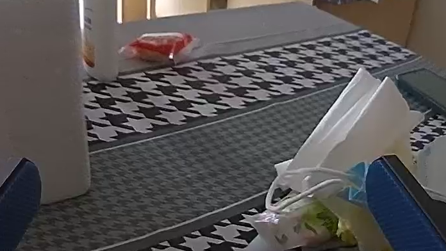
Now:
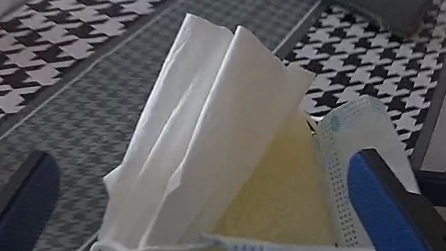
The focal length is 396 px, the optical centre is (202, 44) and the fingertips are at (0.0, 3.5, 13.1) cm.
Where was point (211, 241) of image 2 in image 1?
[354, 174]
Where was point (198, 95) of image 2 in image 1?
[359, 106]
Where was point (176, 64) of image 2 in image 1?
[350, 92]
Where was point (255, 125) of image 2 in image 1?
[386, 131]
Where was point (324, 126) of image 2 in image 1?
[423, 156]
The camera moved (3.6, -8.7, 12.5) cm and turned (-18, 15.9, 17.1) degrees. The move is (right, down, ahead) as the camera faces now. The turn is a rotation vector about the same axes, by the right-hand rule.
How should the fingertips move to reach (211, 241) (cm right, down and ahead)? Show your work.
Same point in image 1: (354, 174)
Lens distortion: large, but it mostly cancels out here
With the camera's turn undone = (354, 174) rotated by (18, -15.9, -17.1) degrees = (245, 13)
Disparity in y = 13 - 241 = -228 px
Pixels from centre = 13 - 44 = -31 px
Depth = (focal length * move down - pixels from centre * move ahead) / disparity = (396 * (-8.7) - (-31) * 12.5) / (-228) = (-3445.2 - (-387.5)) / (-228) = -3057.7 / (-228) = 13.4 cm
Right of the camera ≈ 0.3 cm
Down from the camera ≈ 7.3 cm
Offset = (right, down, depth) - fingertips = (0.3, 7.3, 13.4) - (0.0, 3.5, 13.1) = (0.3, 3.8, 0.3) cm
Is that point where the fingertips would close? no
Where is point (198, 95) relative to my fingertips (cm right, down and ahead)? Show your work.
Same point in image 1: (359, 106)
Lens distortion: large, but it mostly cancels out here
With the camera's turn undone = (359, 106) rotated by (18, -15.9, -17.1) degrees = (236, -49)
Disparity in y = -49 - 95 = -144 px
Pixels from centre = -49 - 44 = -93 px
Depth = (focal length * move down - pixels from centre * move ahead) / disparity = (396 * (-8.7) - (-93) * 12.5) / (-144) = (-3445.2 - (-1162.5)) / (-144) = -2282.7 / (-144) = 15.9 cm
Right of the camera = (x - centre x) * depth / focal length = (198 - 202) * 15.9 / 396 = -0.2 cm
Down from the camera = (y - centre y) * depth / focal length = (95 - 44) * 15.9 / 396 = 2.0 cm
Offset = (right, down, depth) - fingertips = (-0.2, 2.0, 15.9) - (0.0, 3.5, 13.1) = (-0.2, -1.5, 2.8) cm
Is that point where the fingertips would close? no
